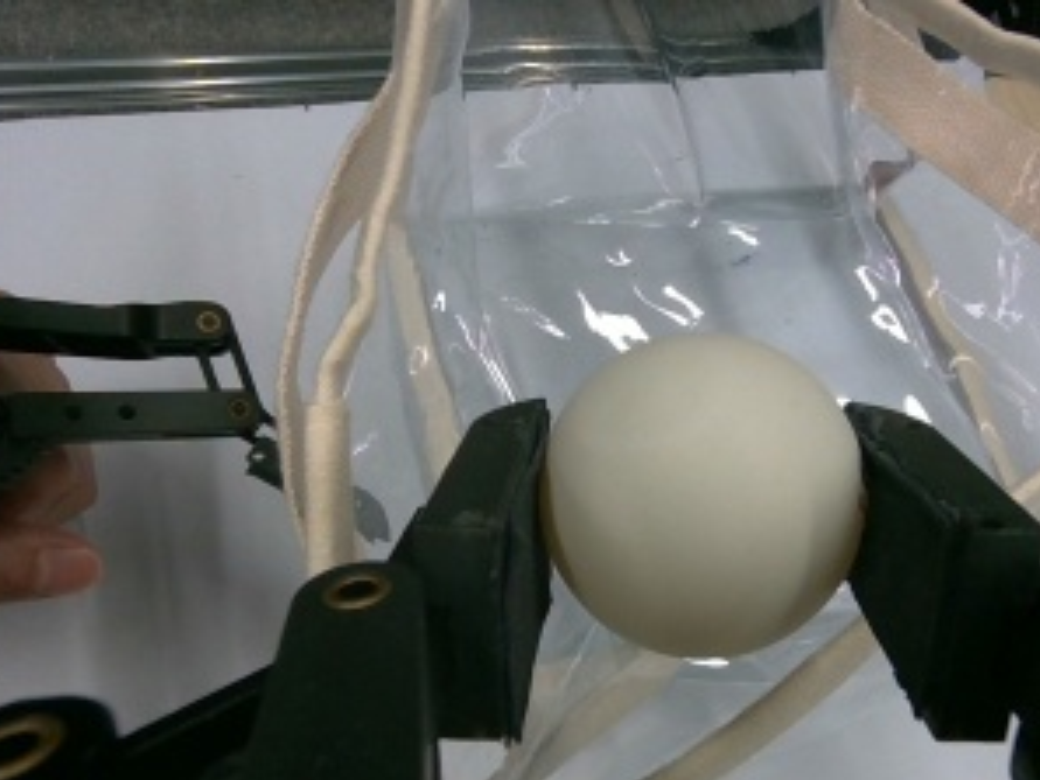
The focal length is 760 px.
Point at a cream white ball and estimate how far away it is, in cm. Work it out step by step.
Pixel: (698, 491)
Endpoints: (544, 496), (863, 496)
Size in the image = 863 - 544 = 319 px
Actual size ~ 3.7 cm
Distance from the camera = focal length * actual size / size in the image = 760 * 3.7 / 319 = 8.8 cm
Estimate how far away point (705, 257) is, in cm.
35.7
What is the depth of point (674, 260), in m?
0.352
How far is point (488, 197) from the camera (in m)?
0.342
